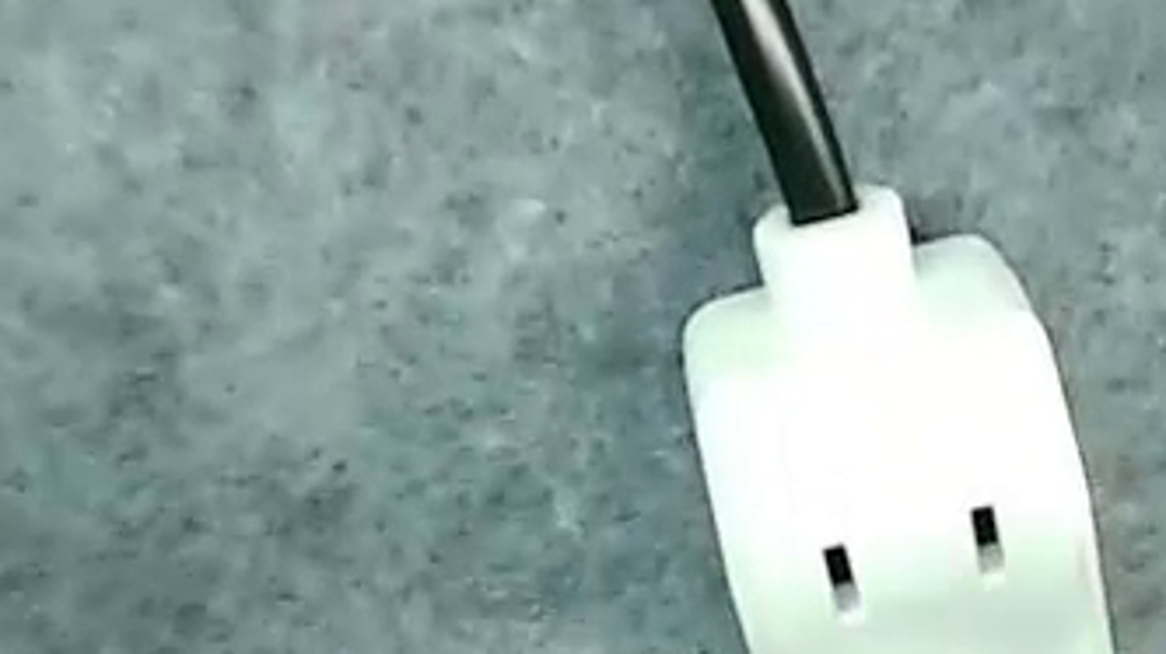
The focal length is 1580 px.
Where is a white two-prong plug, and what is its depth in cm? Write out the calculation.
Position in the image: (894, 470)
Opposite edges: (721, 554), (1081, 464)
Apparent size = √((1081 − 721)² + (554 − 464)²) = 371 px
Physical size ≈ 2.9 cm
Depth = focal length × physical size / apparent size = 1580 × 2.9 / 371 = 12.4 cm
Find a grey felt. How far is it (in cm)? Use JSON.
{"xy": [208, 155], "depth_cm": 12.4}
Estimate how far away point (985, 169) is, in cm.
12.8
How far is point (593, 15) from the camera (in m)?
0.120
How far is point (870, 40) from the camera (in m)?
0.122
